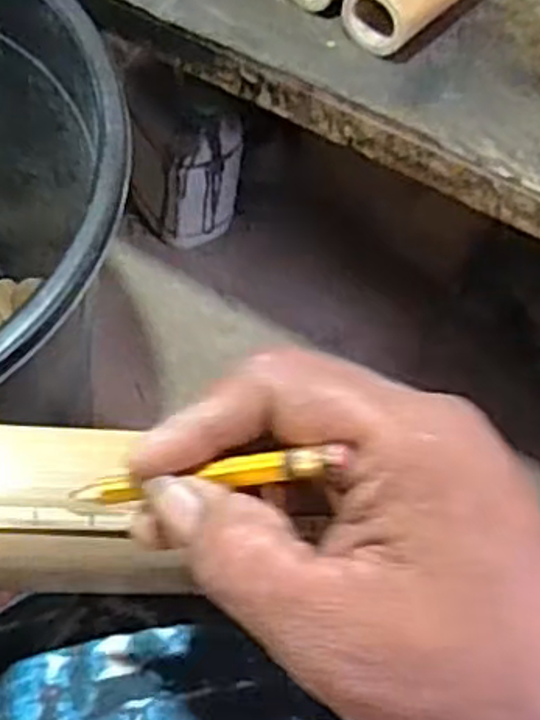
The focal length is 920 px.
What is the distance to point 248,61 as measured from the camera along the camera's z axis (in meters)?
0.698

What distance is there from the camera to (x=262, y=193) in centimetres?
118.7

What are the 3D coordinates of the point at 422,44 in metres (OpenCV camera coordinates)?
(0.115, -0.245, 0.723)

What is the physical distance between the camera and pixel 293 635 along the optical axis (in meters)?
0.209

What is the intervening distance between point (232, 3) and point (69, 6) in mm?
134

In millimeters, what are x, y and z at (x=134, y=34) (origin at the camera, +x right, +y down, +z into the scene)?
(-109, -259, 716)

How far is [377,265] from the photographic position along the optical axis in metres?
1.170

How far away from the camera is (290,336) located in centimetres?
121.6

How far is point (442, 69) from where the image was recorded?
714mm

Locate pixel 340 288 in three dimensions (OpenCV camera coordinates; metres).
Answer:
(0.086, -0.093, 1.195)

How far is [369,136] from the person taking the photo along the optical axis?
2.308 ft

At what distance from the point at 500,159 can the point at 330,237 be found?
515mm

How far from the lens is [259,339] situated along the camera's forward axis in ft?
3.978

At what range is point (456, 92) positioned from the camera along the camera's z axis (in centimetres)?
70.3

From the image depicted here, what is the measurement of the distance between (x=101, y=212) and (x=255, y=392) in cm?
41.9
